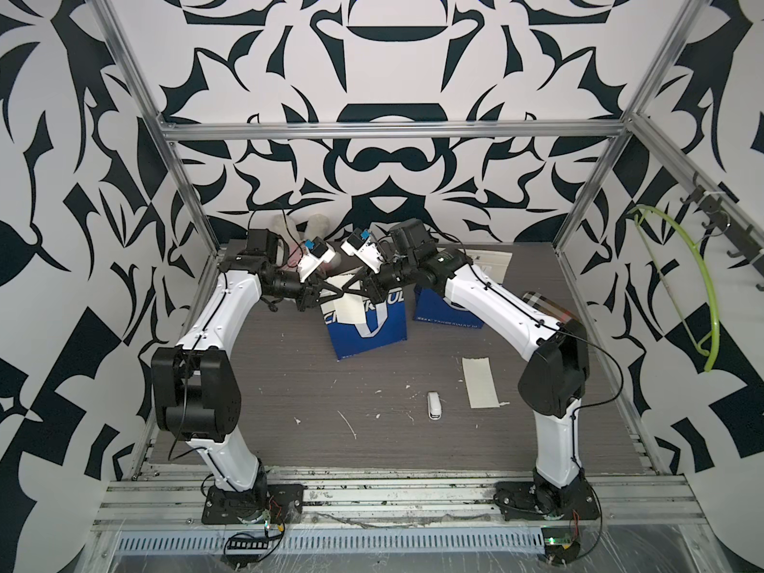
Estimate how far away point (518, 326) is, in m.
0.536
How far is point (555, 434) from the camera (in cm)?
57.7
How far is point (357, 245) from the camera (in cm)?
71.6
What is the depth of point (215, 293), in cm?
57.3
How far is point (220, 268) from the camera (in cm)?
62.2
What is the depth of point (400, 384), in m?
0.920
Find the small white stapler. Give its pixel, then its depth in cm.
(435, 410), 84.7 cm
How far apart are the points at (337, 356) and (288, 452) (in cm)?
24.9
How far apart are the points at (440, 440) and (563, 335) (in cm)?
42.8
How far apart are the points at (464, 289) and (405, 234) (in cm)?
15.2
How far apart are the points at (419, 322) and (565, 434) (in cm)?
49.6
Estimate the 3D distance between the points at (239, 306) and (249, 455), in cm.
28.0
